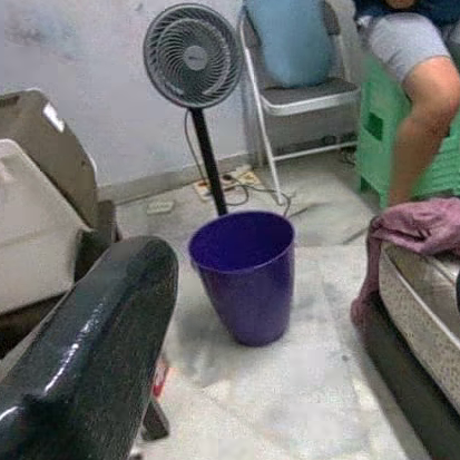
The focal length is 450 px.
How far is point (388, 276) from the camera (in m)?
0.89
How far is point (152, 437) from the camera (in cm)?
96.2
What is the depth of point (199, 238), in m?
1.10
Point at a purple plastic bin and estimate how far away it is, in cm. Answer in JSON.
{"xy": [234, 273], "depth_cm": 96.9}
